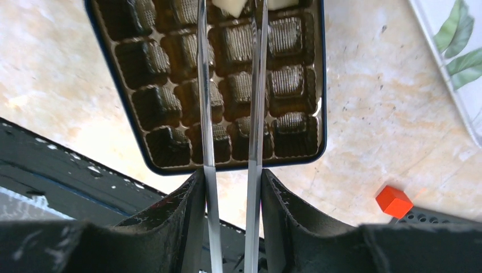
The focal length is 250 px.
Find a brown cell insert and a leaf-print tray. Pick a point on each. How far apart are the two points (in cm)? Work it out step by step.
Brown cell insert: at (295, 128), depth ≈ 24.0 cm
Leaf-print tray: at (449, 17), depth ≈ 21.6 cm
Offset across the image ≈ 16.4 cm
Depth offset = 24.0 - 21.6 = 2.4 cm
Straight-line distance = √(offset across the image² + depth offset²) = √(16.4² + 2.4²) = 16.6 cm
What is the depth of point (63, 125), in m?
0.315
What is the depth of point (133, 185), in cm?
34.6
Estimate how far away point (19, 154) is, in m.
0.340
